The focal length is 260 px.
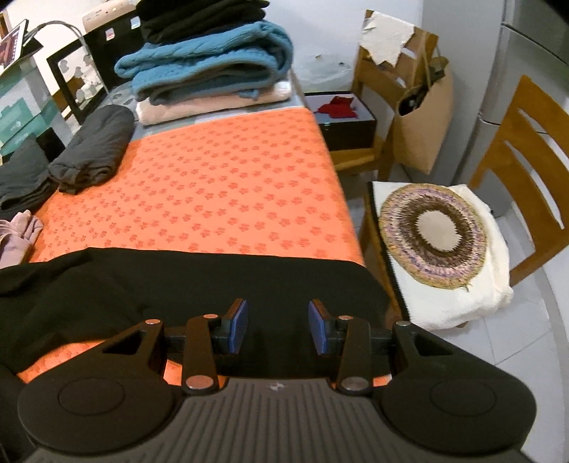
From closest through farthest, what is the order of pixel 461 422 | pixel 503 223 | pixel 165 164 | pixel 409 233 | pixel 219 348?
1. pixel 461 422
2. pixel 219 348
3. pixel 165 164
4. pixel 409 233
5. pixel 503 223

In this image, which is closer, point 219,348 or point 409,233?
point 219,348

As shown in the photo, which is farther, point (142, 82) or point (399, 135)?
point (399, 135)

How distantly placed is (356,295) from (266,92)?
38.3cm

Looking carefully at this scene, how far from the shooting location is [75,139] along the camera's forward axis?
15.82 inches

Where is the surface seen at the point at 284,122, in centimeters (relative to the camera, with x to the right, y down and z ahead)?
(1.2, -19.7, 41.4)

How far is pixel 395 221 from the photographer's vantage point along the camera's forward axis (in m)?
0.68

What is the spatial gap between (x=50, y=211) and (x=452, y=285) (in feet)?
3.04

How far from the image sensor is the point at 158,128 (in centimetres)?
46.9

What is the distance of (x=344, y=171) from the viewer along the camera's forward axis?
2.865 ft

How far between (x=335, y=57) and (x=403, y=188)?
67.0 centimetres

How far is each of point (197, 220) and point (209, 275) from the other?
8.4 centimetres

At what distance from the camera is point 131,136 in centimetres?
46.6

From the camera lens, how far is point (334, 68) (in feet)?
2.99

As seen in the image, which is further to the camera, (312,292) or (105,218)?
(105,218)

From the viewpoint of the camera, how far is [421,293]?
1.853ft

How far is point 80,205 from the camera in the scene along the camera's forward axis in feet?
1.21

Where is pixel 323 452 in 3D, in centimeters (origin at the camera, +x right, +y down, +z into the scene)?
(0.8, 3.8, 3.6)

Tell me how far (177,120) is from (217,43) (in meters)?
0.18

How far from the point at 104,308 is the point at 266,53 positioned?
0.44m

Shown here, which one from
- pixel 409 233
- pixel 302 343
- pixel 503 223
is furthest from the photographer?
pixel 503 223

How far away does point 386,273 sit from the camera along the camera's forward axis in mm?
616

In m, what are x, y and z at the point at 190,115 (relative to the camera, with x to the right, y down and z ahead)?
(-0.173, -0.248, 0.466)
